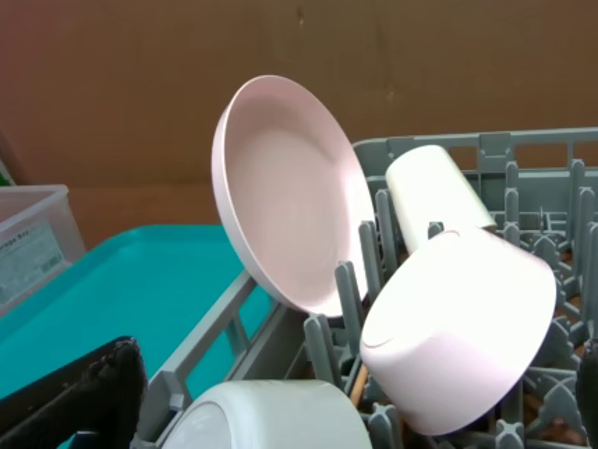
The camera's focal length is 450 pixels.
Input: If the robot picked up the teal tray at 147,282, which horizontal direction would it need to carry it to reach the white bowl at 463,308?
Output: Right
Input: If a person carried the white bowl at 463,308 to the teal tray at 147,282, would they be moving it farther from the camera or closer to the camera?
Output: Farther
Input: Is the white bowl at 463,308 under 0.2 m across?
Output: Yes
